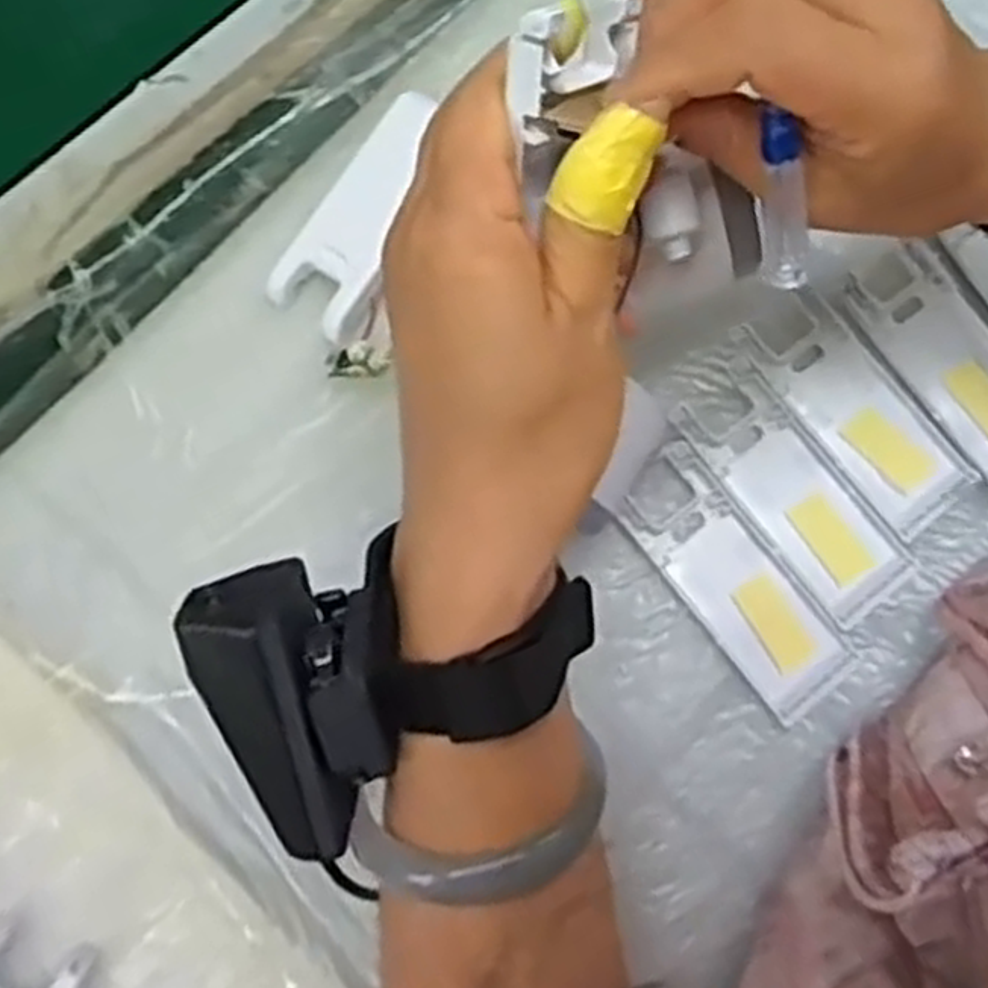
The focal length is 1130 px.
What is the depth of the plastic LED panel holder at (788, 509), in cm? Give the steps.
Edge pixels: (685, 370), (879, 601)
Actual size: about 11.7 cm
Apparent size = sqrt((879 - 685)^2 + (601 - 370)^2) = 302 px
Depth = focal length * actual size / apparent size = 1130 * 11.7 / 302 = 43.8 cm
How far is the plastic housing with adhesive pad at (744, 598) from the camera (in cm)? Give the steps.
Edge pixels: (642, 470), (821, 695)
Actual size: about 10.9 cm
Apparent size = sqrt((821 - 642)^2 + (695 - 470)^2) = 288 px
Depth = focal length * actual size / apparent size = 1130 * 10.9 / 288 = 42.8 cm
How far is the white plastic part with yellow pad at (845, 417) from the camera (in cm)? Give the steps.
Edge pixels: (762, 299), (940, 512)
Actual size: about 10.9 cm
Apparent size = sqrt((940 - 762)^2 + (512 - 299)^2) = 278 px
Depth = focal length * actual size / apparent size = 1130 * 10.9 / 278 = 44.3 cm
